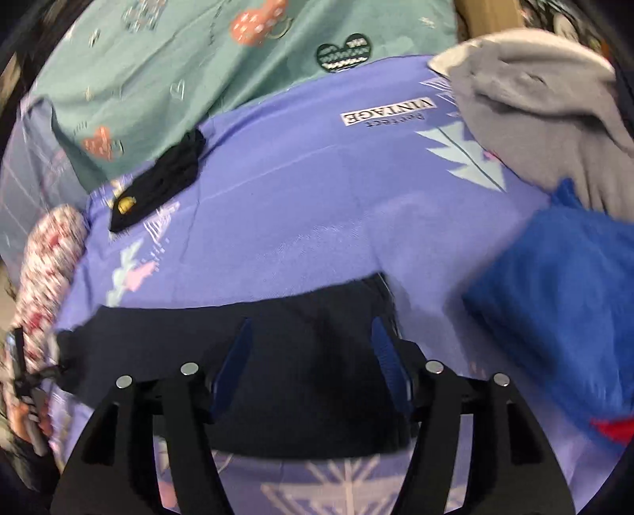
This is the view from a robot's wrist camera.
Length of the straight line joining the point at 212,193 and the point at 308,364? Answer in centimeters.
Close to 32.2 cm.
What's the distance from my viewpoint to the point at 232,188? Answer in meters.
Somewhere near 0.355 m.
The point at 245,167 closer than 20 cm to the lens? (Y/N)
N
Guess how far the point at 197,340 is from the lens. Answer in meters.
I'd say 0.206 m.
